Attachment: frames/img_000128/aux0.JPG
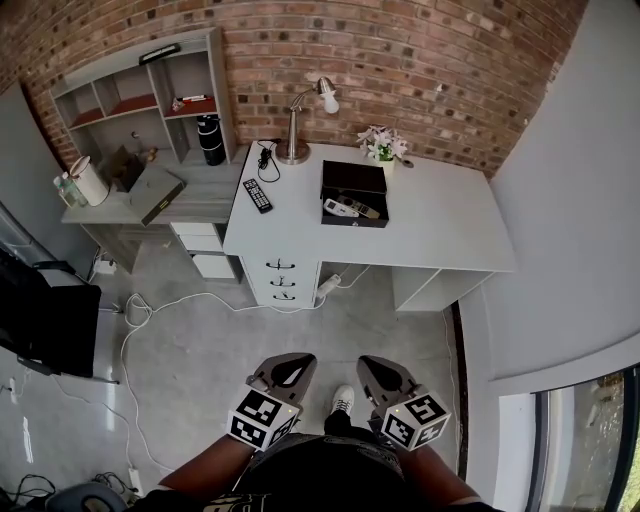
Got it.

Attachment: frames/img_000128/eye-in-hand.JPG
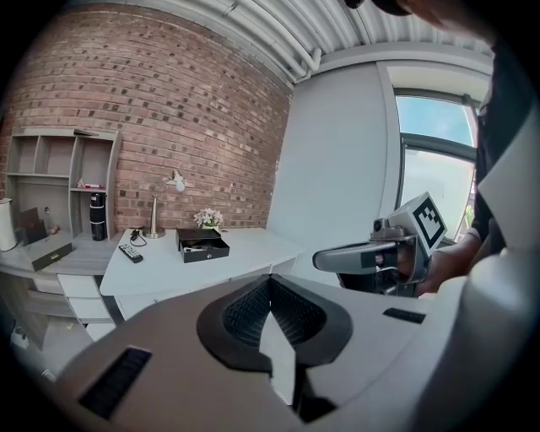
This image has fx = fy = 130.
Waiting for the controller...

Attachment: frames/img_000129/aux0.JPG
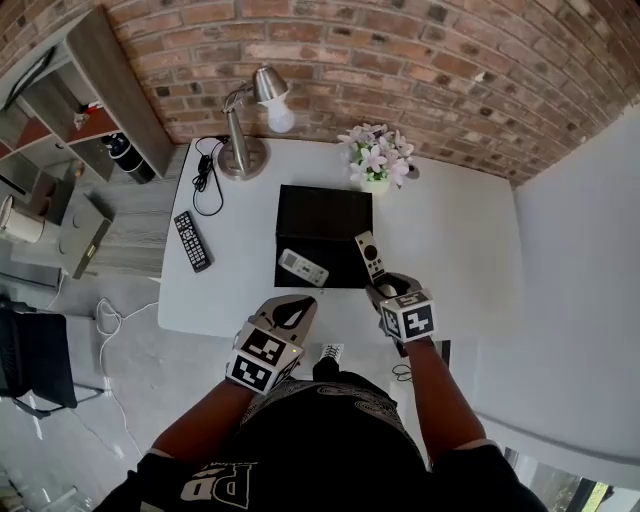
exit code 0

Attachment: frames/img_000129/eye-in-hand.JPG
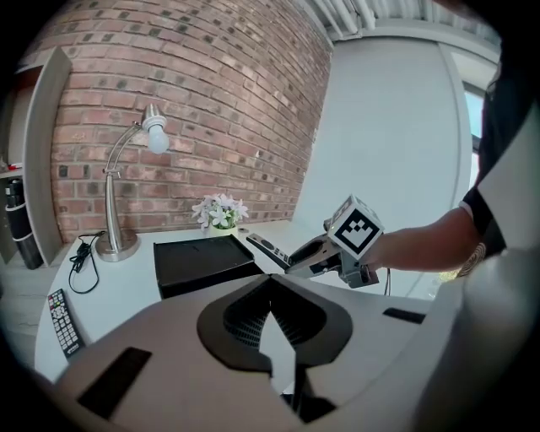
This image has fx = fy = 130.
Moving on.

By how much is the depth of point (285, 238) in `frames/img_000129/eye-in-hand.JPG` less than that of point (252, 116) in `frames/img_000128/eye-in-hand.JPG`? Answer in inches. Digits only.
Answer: 12.6
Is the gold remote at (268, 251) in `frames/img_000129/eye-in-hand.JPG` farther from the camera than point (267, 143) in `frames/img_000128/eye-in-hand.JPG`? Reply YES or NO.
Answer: NO.
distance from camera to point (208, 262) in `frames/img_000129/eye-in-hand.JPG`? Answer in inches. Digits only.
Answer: 11.3
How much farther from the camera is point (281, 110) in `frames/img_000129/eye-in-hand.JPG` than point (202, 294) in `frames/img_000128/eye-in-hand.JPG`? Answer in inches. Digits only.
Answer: 21.3
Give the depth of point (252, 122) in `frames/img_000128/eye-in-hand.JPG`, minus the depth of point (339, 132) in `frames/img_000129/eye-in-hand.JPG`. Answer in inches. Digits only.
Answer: 10.1
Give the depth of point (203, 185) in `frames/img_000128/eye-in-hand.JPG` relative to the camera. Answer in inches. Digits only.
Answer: 36.1
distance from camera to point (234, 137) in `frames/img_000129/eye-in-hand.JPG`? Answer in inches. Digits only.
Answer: 20.1
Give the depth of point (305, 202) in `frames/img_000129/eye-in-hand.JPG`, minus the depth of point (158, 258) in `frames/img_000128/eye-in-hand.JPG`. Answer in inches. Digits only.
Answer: 22.7
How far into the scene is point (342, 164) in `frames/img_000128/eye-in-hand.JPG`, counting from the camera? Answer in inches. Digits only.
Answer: 37.1
